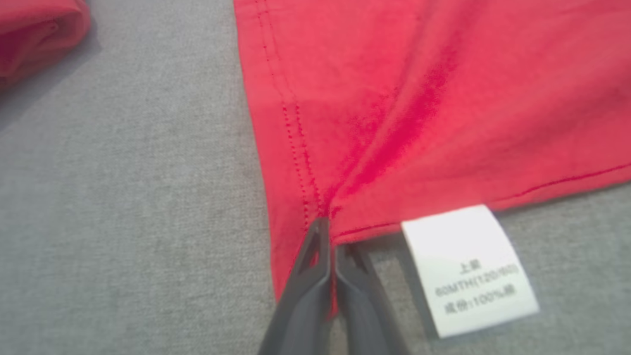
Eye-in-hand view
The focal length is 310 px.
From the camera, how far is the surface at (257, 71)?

14.1 centimetres

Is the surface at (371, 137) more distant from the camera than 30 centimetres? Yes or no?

no

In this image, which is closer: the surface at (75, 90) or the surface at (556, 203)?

the surface at (556, 203)

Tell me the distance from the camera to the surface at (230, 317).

9.9 centimetres

